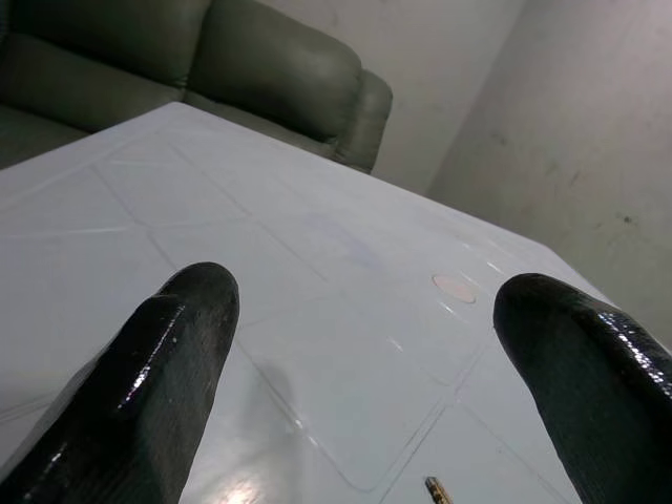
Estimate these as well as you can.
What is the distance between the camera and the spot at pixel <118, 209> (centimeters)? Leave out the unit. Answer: 30.7
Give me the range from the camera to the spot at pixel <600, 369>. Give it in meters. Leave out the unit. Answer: 0.068
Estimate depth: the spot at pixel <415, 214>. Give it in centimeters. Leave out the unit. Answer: 68.5
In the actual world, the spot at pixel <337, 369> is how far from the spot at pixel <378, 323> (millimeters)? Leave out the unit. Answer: 77
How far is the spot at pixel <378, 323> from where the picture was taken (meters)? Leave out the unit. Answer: 0.315
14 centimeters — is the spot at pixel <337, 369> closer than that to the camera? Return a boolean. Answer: False
